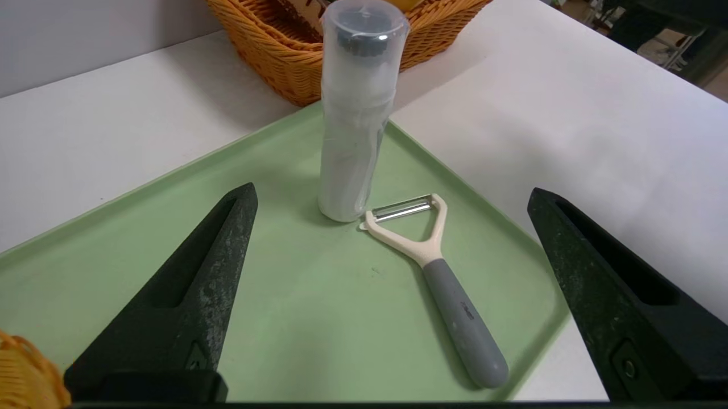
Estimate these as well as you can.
<question>Find which of the translucent bottle at (355, 114) and the peeler at (438, 272) lies farther from the camera.
A: the peeler B: the translucent bottle</question>
<answer>A</answer>
<question>camera to point (230, 22) distance pls
A: 308 mm B: 190 mm C: 501 mm</question>
<answer>A</answer>
<question>Of point (261, 111) and point (345, 114), which is a longer way from the camera?
A: point (345, 114) B: point (261, 111)</question>
<answer>B</answer>
